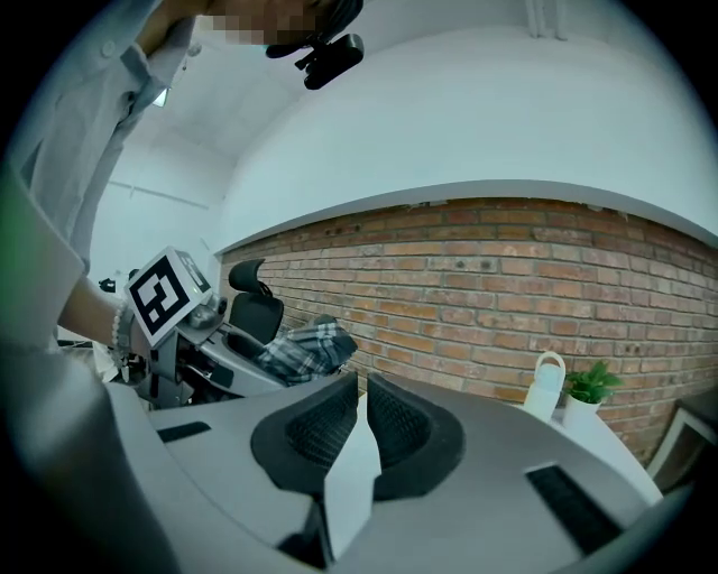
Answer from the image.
depth of point (212, 275) = 2471 mm.
deeper of point (487, 339) and point (205, 259) = Point (205, 259).
closer to viewer point (472, 353) vs point (268, 360) = Point (268, 360).
distance camera to point (319, 218) = 905 mm.
real distance point (268, 360) to point (487, 339) = 625 mm.
point (212, 275) to point (251, 321) straight line = 2636 mm.
estimated depth of point (251, 321) = 841 mm.
